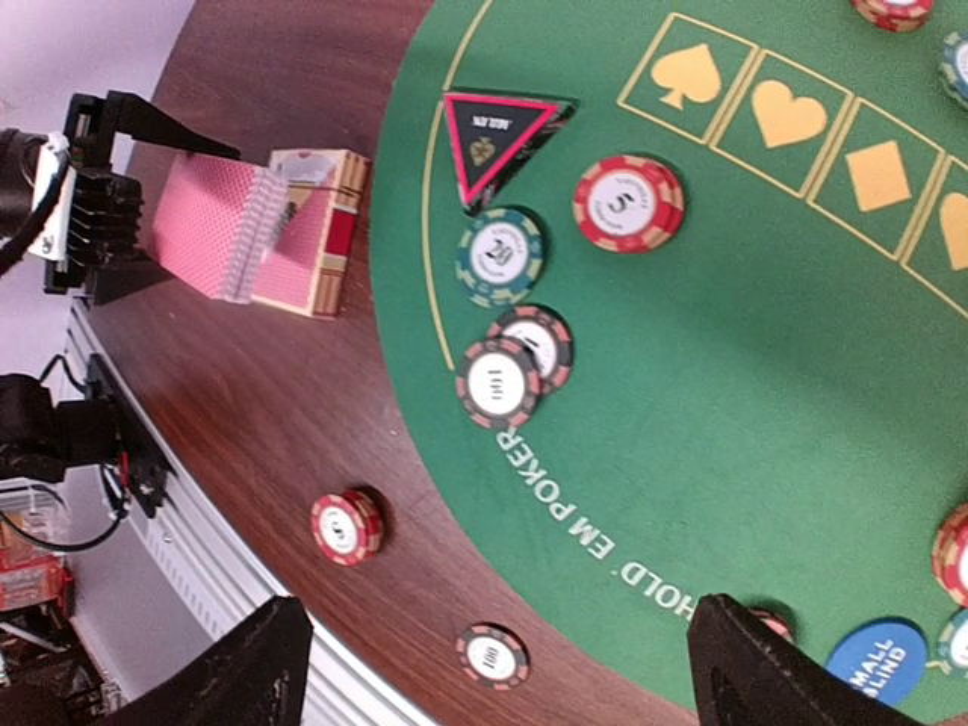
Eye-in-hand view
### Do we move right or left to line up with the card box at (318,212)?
left

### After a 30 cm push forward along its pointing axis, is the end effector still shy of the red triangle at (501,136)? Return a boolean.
False

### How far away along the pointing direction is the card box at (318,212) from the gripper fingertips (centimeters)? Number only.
20.1

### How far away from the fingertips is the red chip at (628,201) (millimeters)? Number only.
161

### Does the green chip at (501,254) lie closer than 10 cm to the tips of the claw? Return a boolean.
False

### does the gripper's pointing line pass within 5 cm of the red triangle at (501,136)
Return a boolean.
False

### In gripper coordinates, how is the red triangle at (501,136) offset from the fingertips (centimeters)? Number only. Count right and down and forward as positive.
[0.2, -9.2, 17.4]

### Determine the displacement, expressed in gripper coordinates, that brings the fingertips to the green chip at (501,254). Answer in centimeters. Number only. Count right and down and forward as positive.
[0.2, -4.1, 15.7]

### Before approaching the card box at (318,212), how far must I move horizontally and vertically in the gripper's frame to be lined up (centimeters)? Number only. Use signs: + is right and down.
[-9.4, -5.7]

